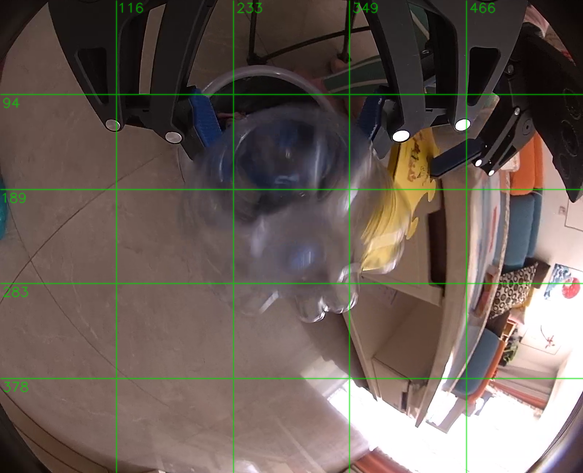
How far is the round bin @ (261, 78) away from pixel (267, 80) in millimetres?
12 mm
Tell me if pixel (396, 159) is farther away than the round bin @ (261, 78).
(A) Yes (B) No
(B) No
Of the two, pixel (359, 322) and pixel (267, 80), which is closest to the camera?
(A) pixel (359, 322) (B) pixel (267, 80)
(B) pixel (267, 80)
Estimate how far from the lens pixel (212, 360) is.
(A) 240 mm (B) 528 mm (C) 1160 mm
(B) 528 mm
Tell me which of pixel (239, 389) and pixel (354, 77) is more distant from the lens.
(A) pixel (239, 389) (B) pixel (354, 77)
(A) pixel (239, 389)
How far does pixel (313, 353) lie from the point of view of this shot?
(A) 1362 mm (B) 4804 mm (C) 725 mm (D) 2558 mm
(C) 725 mm
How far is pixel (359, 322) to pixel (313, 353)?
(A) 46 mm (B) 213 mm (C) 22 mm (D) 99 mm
(B) 213 mm
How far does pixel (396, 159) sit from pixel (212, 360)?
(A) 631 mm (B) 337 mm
(A) 631 mm
